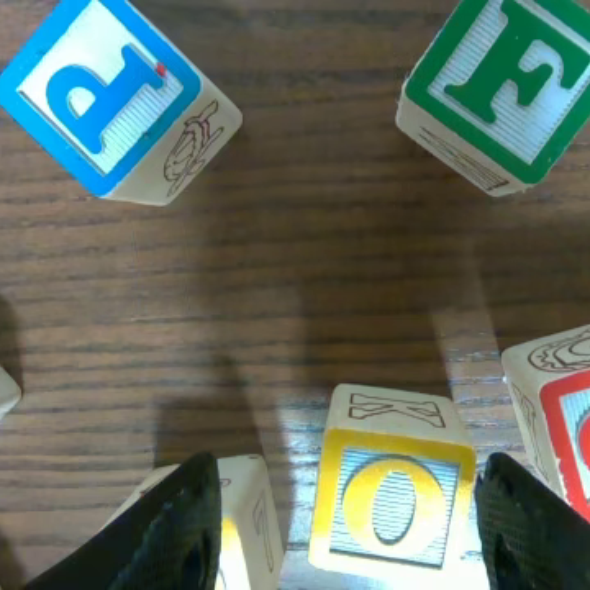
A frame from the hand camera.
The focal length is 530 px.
Operator: Which side of the gripper, left or right, faces away from the block at (x=102, y=89) in the camera image? Answer in JSON.
Robot: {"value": "right"}
Operator: From the middle of the image, which direction, left or right, should a sideways sweep go so that it reaches the border having never met the block at (x=102, y=89)? Answer in JSON.
Robot: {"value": "right"}
